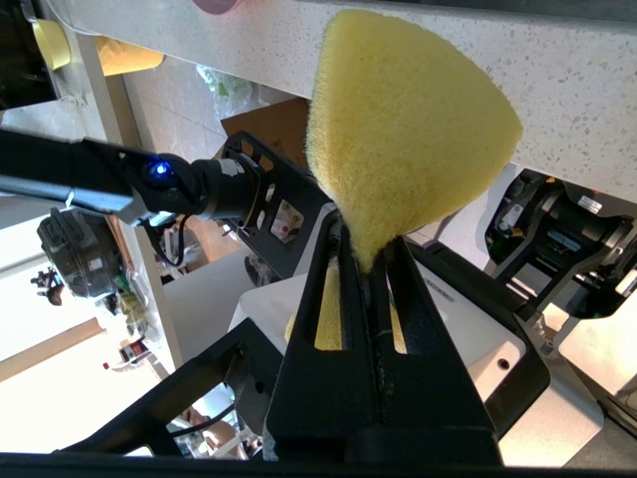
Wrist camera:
Prompt: what depth is the point at column 75, row 251 at
(A) 4.6 meters
(B) 2.5 meters
(C) 0.8 meters
(D) 1.4 meters
Response: D

Prompt: Less than 1 meter from the camera: is that where the point at column 207, row 299 is?
(A) Yes
(B) No
Response: B

Prompt: Distance of the point at column 598, row 297 relative to the point at column 207, row 299?
(A) 3.4 meters
(B) 0.7 meters
(C) 1.6 meters
Response: C

Prompt: Which is nearer to us in this shot, the point at column 598, row 297 or the point at column 94, row 333?
(A) the point at column 598, row 297
(B) the point at column 94, row 333
Response: A

Prompt: Looking at this photo, is the point at column 76, row 240 or the point at column 632, row 142 farther from where the picture was taken?
(A) the point at column 76, row 240
(B) the point at column 632, row 142
Response: A

